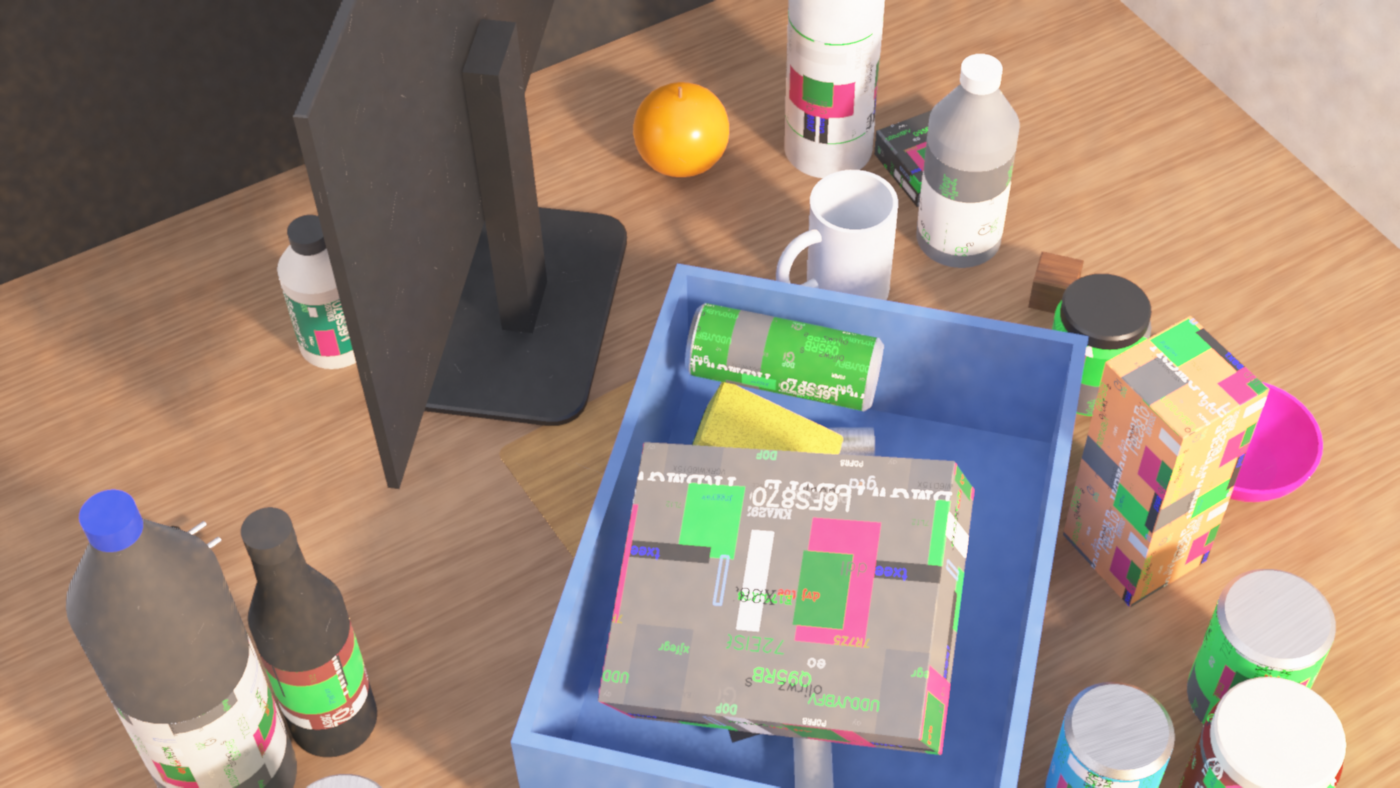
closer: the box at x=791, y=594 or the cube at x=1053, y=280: The box
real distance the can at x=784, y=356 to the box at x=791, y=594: 21 cm
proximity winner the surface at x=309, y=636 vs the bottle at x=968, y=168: The surface at x=309, y=636
